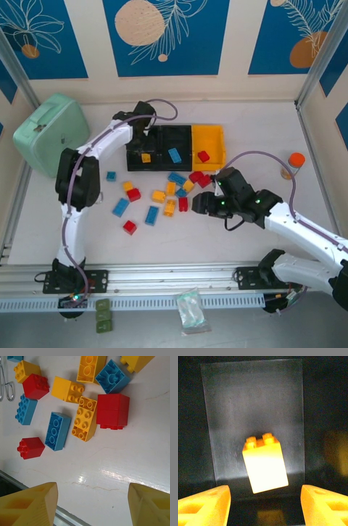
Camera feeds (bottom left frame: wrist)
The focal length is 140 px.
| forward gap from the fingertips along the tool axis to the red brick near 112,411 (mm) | 103 |
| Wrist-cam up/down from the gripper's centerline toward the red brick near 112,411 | up |
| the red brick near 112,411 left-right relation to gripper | right |
